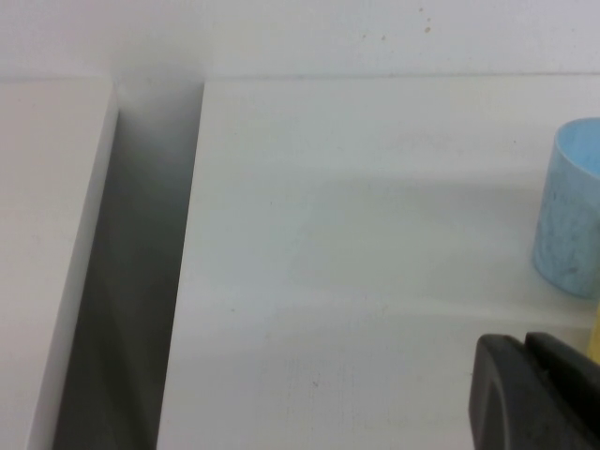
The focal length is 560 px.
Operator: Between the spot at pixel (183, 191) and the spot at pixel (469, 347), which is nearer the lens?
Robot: spot at pixel (469, 347)
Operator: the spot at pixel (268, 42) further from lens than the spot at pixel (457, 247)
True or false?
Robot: true
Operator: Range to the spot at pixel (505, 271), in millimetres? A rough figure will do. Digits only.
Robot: 358
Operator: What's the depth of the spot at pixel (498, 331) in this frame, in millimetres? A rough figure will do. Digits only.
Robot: 320
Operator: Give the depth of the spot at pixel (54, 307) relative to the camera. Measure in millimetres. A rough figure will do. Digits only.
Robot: 338
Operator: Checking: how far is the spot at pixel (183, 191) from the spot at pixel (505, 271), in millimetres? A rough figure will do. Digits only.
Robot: 395
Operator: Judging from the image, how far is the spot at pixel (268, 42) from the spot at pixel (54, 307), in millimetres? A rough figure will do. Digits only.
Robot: 333
